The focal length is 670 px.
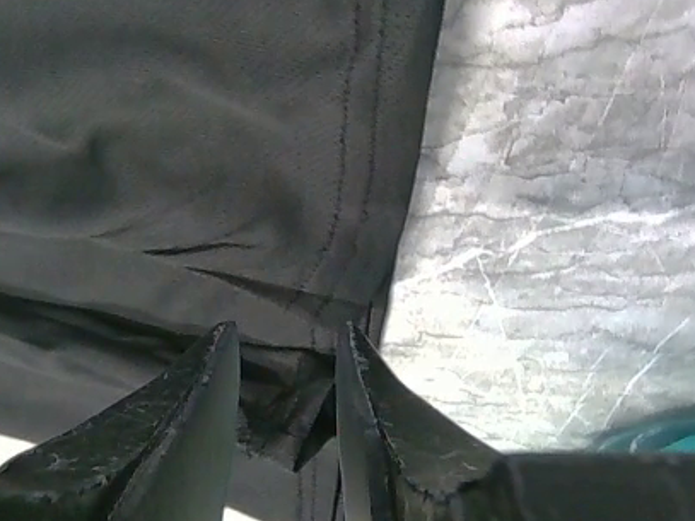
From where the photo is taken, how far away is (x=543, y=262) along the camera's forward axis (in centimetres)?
17.9

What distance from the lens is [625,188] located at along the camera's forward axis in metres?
0.161

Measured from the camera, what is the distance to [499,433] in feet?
0.738

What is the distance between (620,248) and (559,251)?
0.015 m

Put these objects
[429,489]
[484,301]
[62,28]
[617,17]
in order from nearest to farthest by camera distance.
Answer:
[429,489] → [617,17] → [62,28] → [484,301]

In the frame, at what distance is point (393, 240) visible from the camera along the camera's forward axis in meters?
0.186

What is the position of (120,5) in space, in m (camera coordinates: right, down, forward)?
(-0.057, -0.064, 0.164)

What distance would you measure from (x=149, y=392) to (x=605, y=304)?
0.129 m

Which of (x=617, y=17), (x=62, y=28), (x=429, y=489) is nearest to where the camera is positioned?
(x=429, y=489)

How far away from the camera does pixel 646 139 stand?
6.01 inches

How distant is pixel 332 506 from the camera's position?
0.857ft

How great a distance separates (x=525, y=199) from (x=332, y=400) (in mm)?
91

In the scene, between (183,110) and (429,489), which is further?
(183,110)

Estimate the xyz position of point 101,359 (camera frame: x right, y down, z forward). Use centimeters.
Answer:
(-8.9, 3.6, 23.8)

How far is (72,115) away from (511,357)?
145 millimetres

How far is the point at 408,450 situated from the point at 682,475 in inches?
1.93

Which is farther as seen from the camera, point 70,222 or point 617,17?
point 70,222

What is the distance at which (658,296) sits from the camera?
0.581 ft

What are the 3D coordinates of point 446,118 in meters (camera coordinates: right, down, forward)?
(0.023, -0.034, 0.162)

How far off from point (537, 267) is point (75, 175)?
0.446 feet

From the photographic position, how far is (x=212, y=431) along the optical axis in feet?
0.360

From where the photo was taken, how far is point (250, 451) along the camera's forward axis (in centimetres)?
21.7
